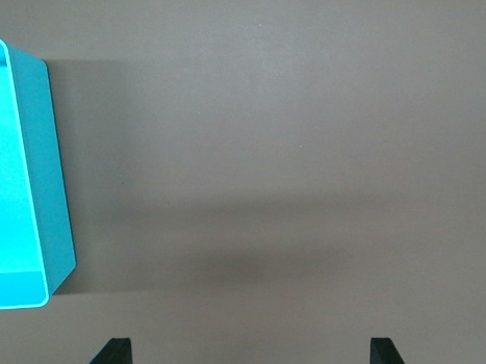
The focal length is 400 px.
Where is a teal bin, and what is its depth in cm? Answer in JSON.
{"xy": [7, 244], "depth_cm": 58.9}
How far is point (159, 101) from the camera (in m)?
0.560
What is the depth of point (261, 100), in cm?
56.7
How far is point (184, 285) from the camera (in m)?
0.618
